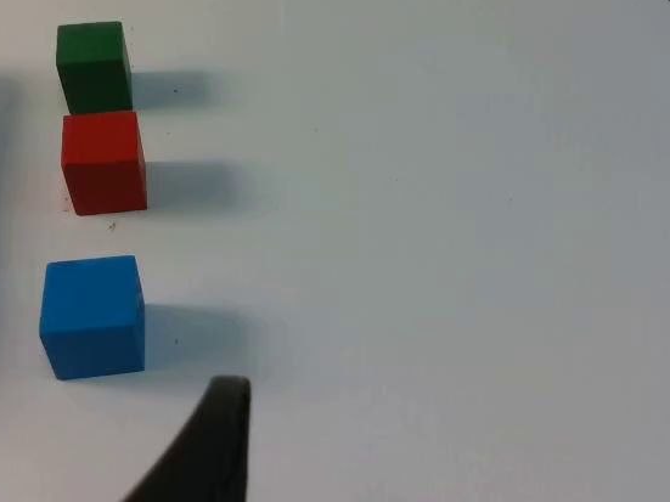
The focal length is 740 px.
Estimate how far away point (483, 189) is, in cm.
54.0
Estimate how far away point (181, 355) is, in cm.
44.4
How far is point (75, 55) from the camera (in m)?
0.553
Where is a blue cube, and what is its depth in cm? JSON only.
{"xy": [93, 317], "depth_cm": 40.1}
